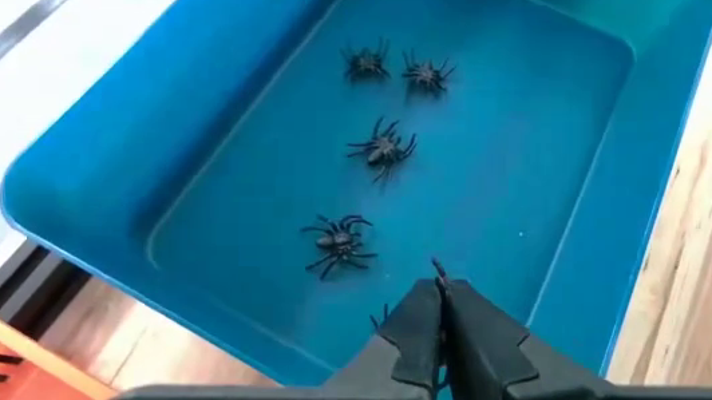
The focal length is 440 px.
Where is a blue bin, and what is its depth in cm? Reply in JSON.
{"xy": [602, 103], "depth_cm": 21.9}
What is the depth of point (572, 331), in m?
0.143
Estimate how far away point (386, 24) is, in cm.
23.3
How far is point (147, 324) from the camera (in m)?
0.174
